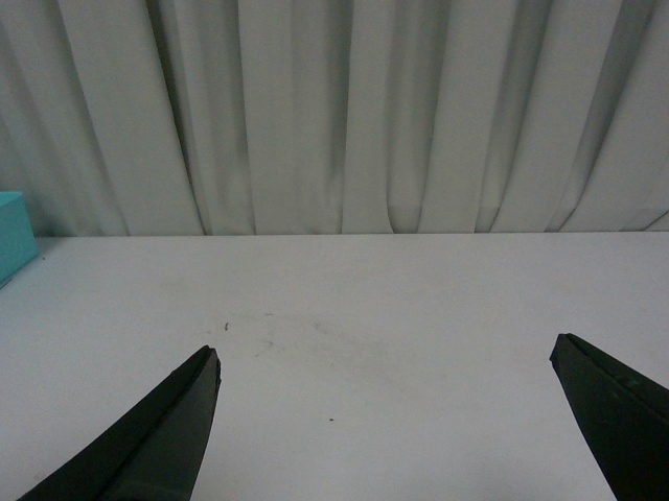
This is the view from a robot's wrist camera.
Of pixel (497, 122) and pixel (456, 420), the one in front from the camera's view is pixel (456, 420).
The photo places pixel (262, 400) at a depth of 16.0 inches.
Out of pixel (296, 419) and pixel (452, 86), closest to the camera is pixel (296, 419).
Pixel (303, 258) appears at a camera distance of 25.5 inches.
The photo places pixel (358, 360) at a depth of 17.7 inches.
